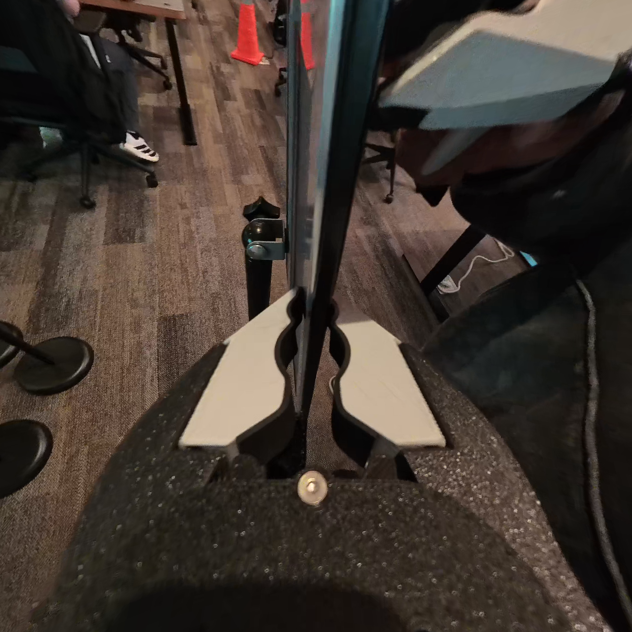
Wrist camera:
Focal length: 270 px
Q: Estimate depth: point (558, 321).
A: I'd say 215 millimeters.
Q: From the camera's point of view, is point (84, 199) or point (473, 374) farther away?
A: Point (84, 199) is deeper.
Q: the depth at point (175, 98)?
A: About 2276 millimeters from the camera.
